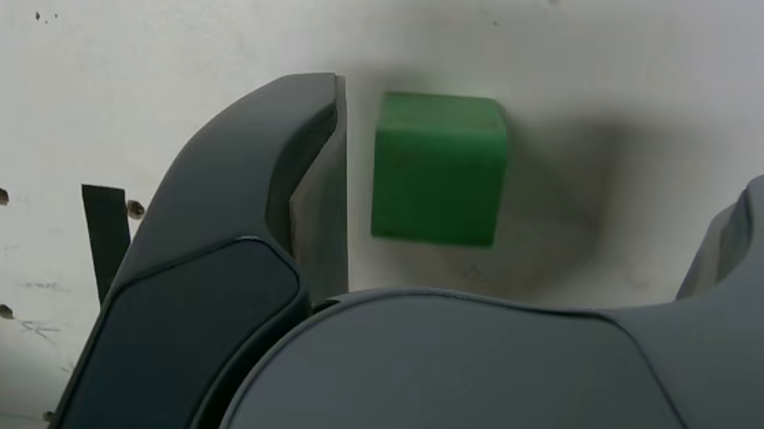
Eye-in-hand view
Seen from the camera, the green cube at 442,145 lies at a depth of 0.158 m.
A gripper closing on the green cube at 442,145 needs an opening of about 0.038 m.
